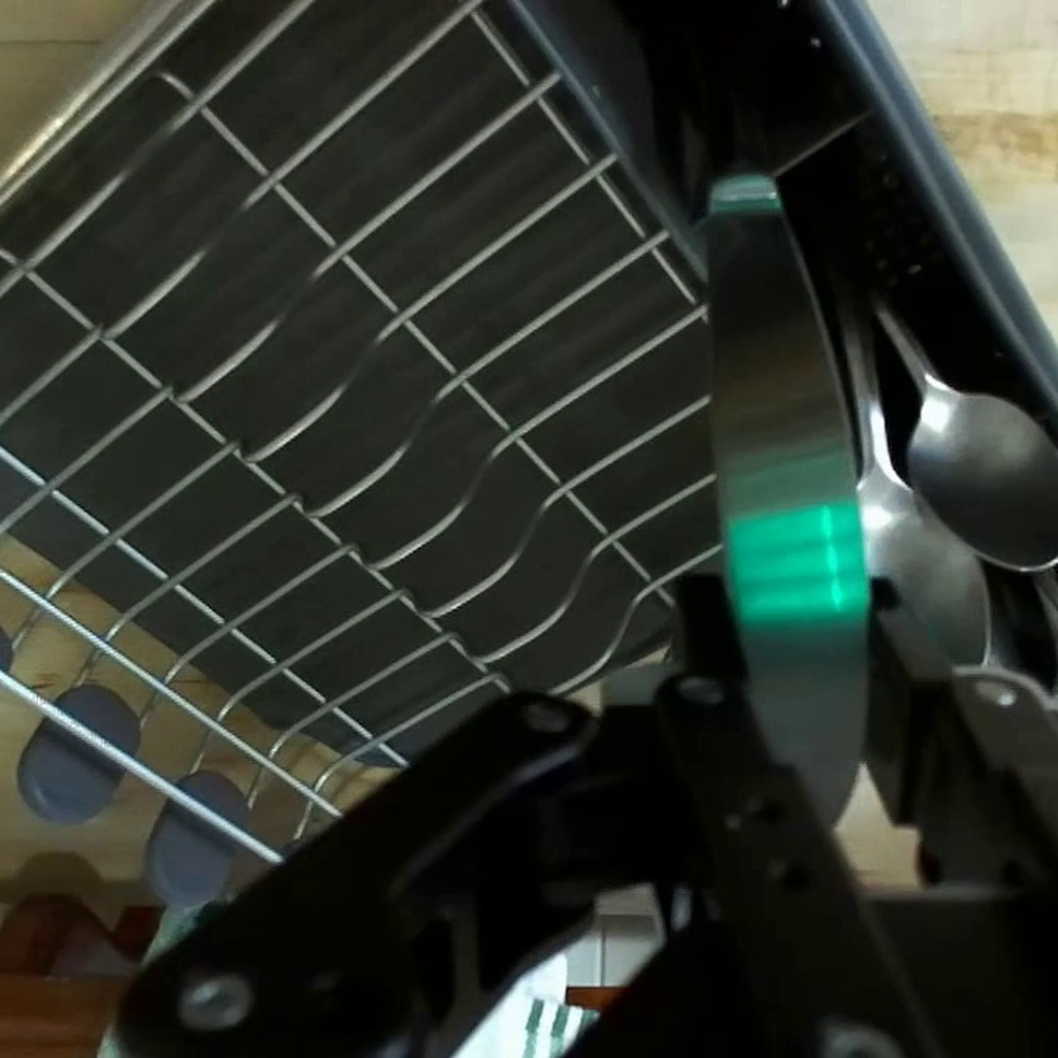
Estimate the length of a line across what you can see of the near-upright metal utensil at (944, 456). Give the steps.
True size ≈ 3.1 cm
Opposite edges: (912, 489), (1001, 400)
Size in pixels = √((1001 - 912)² + (489 - 400)²) = 126 px
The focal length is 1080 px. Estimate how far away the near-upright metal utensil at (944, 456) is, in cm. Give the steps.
Distance from the camera = focal length · true size / size in pixels = 1080 · 3.1 / 126 = 26.6 cm
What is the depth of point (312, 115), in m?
0.34
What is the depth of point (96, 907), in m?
0.68
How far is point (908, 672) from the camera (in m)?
0.14
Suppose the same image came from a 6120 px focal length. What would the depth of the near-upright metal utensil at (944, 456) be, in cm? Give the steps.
Distance from the camera = focal length · true size / size in pixels = 6120 · 3.1 / 126 = 150.6 cm
